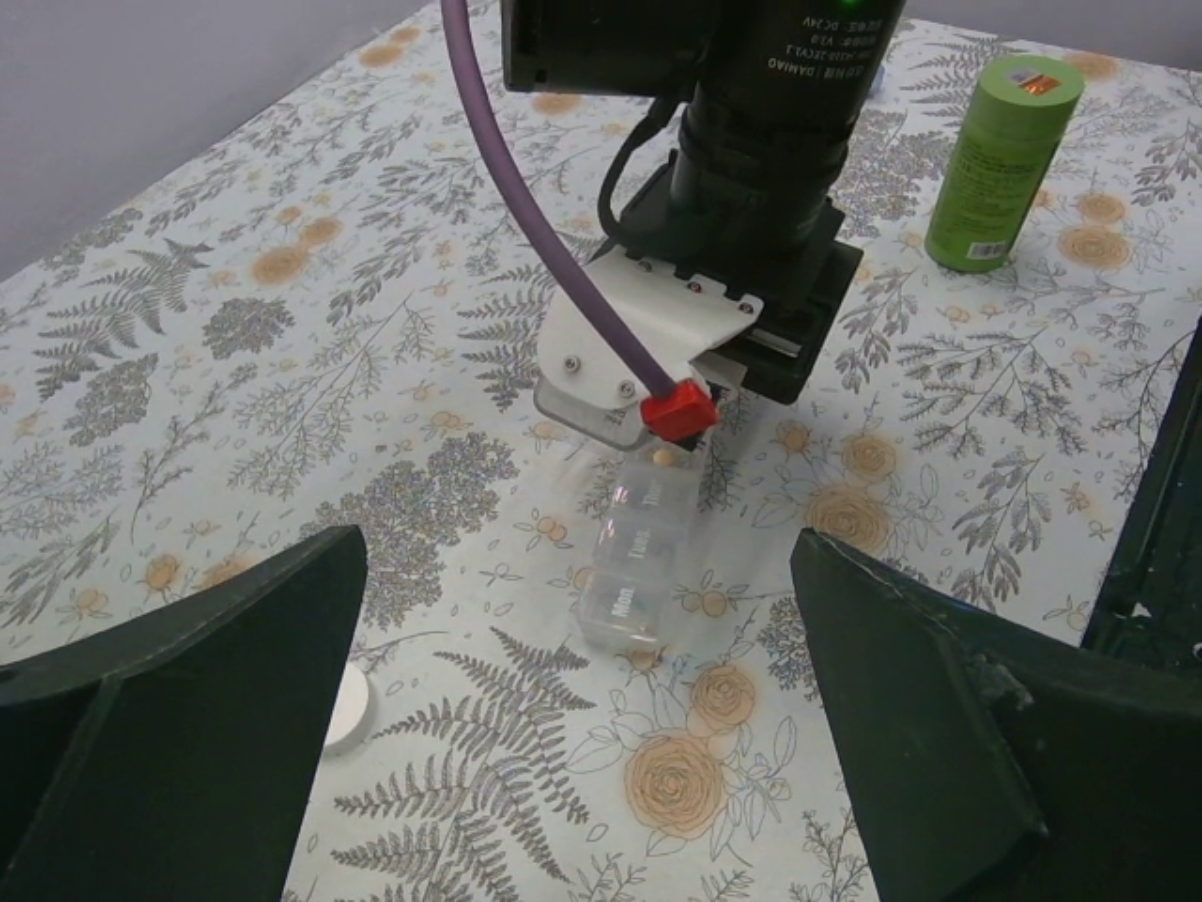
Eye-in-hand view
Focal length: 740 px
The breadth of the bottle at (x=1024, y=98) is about 1.9 inches.
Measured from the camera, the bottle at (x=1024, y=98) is 14.3 inches away.
